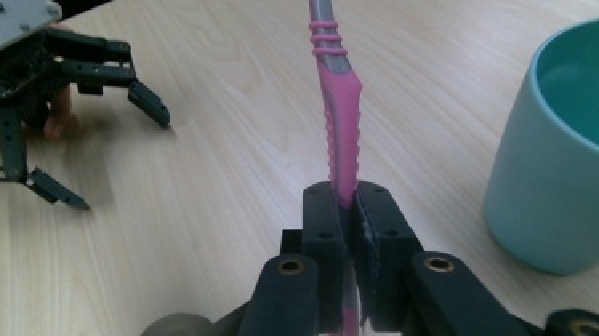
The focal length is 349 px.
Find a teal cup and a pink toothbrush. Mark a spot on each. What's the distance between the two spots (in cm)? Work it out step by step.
Teal cup: at (571, 158), depth ≈ 12.1 cm
Pink toothbrush: at (340, 149), depth ≈ 9.6 cm
Offset in the image plane ≈ 8.3 cm
Depth offset = 12.1 - 9.6 = 2.5 cm
Straight-line distance = √(offset in the image plane² + depth offset²) = √(8.3² + 2.5²) = 8.7 cm
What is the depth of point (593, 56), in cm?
16.0
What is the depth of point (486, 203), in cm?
20.6
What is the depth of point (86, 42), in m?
0.258
